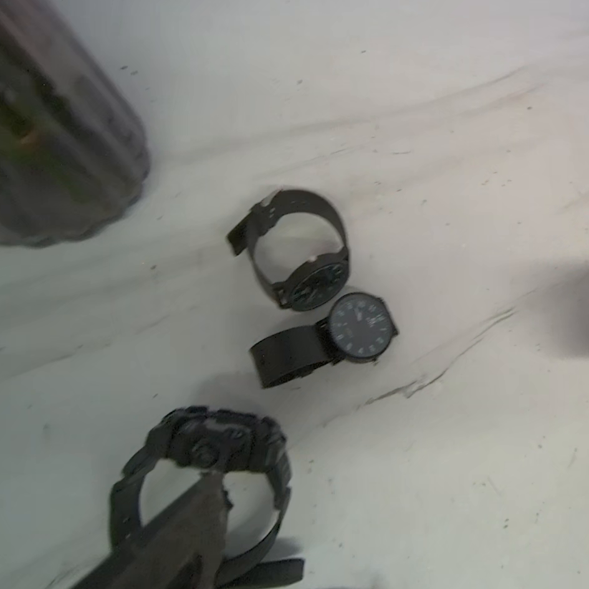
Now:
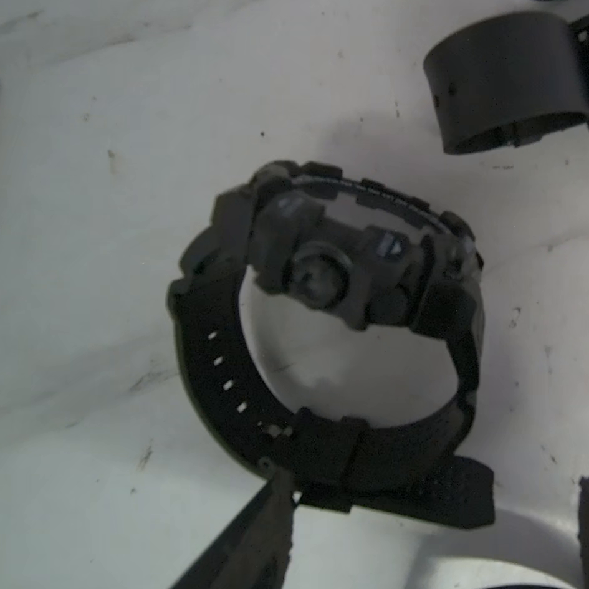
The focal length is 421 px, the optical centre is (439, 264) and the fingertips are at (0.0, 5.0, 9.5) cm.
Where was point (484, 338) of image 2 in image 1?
[294, 483]
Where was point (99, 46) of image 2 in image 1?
[45, 362]
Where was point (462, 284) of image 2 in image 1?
[270, 445]
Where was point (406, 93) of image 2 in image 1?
[241, 361]
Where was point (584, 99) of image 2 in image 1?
[325, 355]
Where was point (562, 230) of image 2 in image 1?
[329, 414]
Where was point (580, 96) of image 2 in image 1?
[323, 354]
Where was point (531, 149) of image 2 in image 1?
[309, 377]
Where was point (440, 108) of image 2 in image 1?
[259, 369]
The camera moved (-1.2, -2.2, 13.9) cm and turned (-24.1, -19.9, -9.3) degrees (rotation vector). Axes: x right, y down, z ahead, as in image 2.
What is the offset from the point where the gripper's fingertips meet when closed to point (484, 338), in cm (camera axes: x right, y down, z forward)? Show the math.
In image 1: (294, 483)
Lens distortion: small, but non-square pixels can throw off triangulation
Estimated depth ≈ 12.0 cm
Right of the camera = (x - centre x) · depth / focal length = (484 - 439) · 12.0 / 421 = 1.3 cm
Down from the camera = (y - centre y) · depth / focal length = (338 - 264) · 12.0 / 421 = 2.1 cm
From the fingertips = (right, down, depth) - fingertips = (1.3, 2.1, 12.0) - (0.0, 5.0, 9.5) = (1.3, -2.9, 2.5) cm
Between the fingers? no
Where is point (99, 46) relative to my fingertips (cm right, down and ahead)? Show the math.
In image 1: (45, 362)
Lens distortion: small
Corrected for the turn = (45, 362) rotated by (24.1, 19.9, 9.3) degrees = (259, 137)
Shift in x = 259 - 99 = 160 px
Pixels from centre = 259 - 439 = -180 px
Depth = (focal length · move right - pixels from centre · move ahead) / shift = (421 · (-1.2) - (-180) · 13.9) / 160 = (-505.2 - (-2502)) / 160 = 1996.8 / 160 = 12.5 cm
Right of the camera ≈ -10.1 cm
Down from the camera ≈ -6.1 cm
From the fingertips = (right, down, depth) - fingertips = (-10.1, -6.1, 12.5) - (0.0, 5.0, 9.5) = (-10.1, -11.1, 3.0) cm
Between the fingers? no
